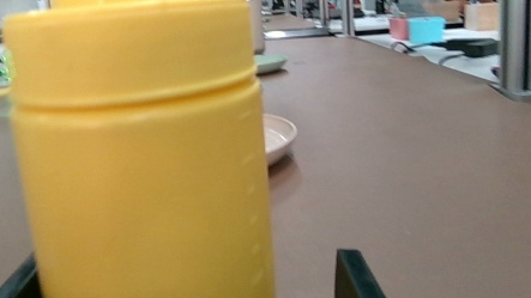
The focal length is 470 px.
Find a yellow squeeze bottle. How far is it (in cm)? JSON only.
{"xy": [139, 115], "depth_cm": 9.4}
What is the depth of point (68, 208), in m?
0.101
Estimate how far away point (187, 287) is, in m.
0.104
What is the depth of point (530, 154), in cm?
42.5
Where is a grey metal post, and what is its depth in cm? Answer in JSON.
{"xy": [523, 77], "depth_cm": 65.6}
